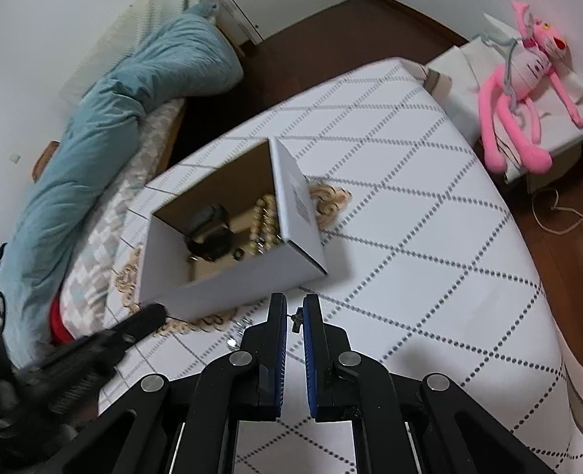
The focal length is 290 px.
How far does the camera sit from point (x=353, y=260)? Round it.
0.24 m
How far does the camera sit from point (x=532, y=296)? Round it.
0.15 m
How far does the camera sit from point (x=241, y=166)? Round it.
0.29 m
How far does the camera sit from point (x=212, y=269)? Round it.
0.32 m
